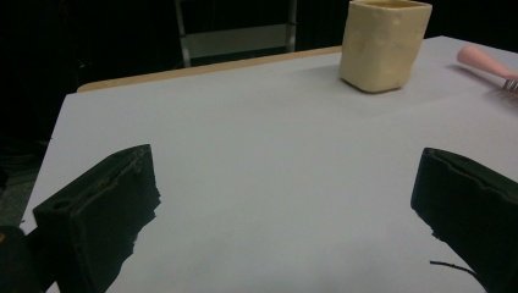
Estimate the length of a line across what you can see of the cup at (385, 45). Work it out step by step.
Actual span ≈ 10.0 cm
Edges: (344, 39), (418, 51)
Span in the image = √((418 − 344)² + (51 − 39)²) = 75 px
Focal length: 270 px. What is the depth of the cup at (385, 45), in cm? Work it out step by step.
Distance from the camera = focal length × actual span / span in the image = 270 × 10.0 / 75 = 36.0 cm
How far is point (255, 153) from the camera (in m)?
0.27
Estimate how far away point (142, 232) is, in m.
0.19
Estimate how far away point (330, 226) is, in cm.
19.6
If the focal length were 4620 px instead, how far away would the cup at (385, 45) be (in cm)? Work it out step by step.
Distance from the camera = focal length × actual span / span in the image = 4620 × 10.0 / 75 = 616.0 cm
